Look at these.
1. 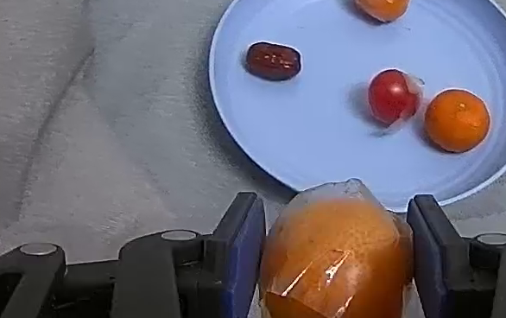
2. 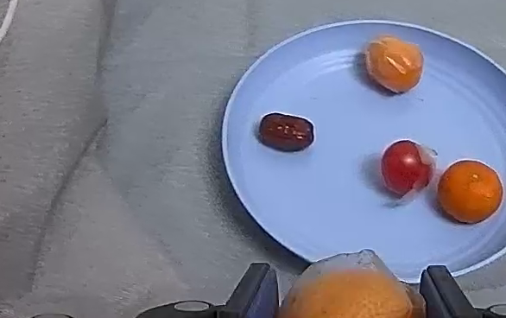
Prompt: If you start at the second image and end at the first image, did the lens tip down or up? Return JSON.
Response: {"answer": "down"}

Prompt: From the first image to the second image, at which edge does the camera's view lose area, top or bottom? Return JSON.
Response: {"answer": "bottom"}

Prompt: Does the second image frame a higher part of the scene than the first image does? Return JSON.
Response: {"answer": "yes"}

